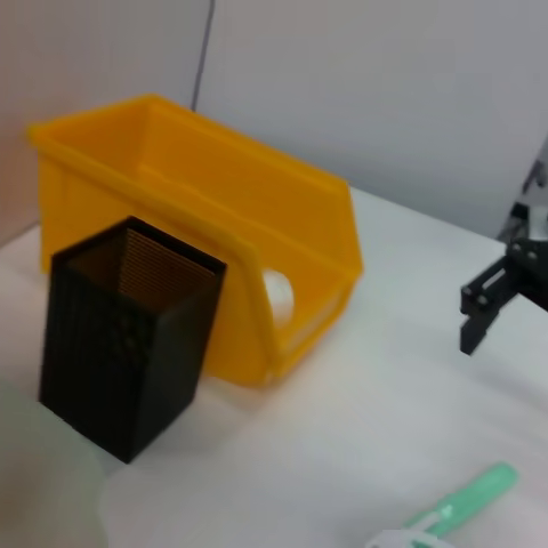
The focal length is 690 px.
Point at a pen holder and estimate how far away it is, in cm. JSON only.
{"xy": [107, 320], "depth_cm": 36.2}
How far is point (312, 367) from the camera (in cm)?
51.5
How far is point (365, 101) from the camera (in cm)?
79.2
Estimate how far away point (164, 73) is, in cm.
72.6
